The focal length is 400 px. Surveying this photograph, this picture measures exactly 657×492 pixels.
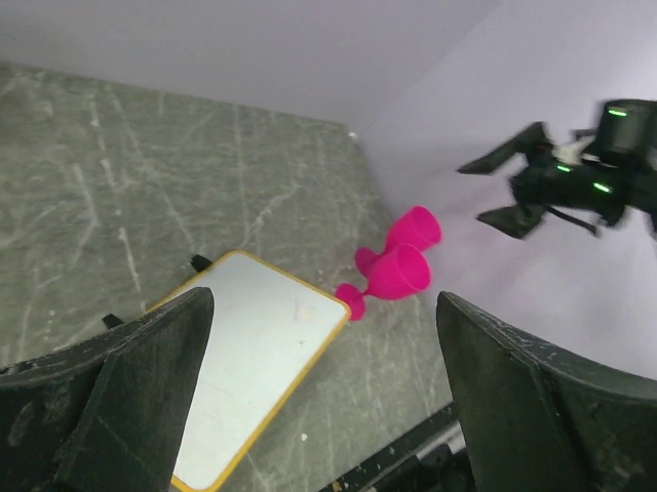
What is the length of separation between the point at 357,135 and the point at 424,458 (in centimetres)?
76.3

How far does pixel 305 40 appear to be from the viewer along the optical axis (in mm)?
719

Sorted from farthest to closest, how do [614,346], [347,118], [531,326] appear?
[347,118]
[531,326]
[614,346]

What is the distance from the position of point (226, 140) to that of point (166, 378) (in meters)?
0.697

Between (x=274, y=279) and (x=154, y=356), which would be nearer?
(x=154, y=356)

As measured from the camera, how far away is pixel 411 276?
2.255 feet

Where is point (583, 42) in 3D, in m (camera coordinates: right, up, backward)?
(0.442, 0.356, -0.685)

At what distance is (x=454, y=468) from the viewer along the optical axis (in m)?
0.571

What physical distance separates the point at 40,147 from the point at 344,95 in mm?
604

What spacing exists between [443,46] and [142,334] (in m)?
0.919

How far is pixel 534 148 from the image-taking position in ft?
1.751

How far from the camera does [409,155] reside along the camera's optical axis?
0.959 meters

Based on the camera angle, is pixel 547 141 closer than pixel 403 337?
Yes

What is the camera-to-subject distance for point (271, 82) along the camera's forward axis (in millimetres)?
794

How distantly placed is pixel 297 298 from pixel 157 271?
0.653 ft

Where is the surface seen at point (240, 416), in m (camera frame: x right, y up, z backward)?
(-0.089, -0.172, -0.410)

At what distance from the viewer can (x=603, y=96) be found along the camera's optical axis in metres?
0.670

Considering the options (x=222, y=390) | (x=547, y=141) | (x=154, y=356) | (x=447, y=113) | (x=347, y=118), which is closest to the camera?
(x=154, y=356)

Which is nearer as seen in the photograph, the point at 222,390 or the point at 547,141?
the point at 222,390

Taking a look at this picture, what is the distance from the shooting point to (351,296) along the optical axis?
2.488 ft

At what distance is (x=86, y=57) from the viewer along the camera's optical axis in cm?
60.3

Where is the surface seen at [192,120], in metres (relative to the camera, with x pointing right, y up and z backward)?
(-0.244, 0.233, -0.725)

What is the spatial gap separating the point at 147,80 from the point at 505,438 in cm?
76.3
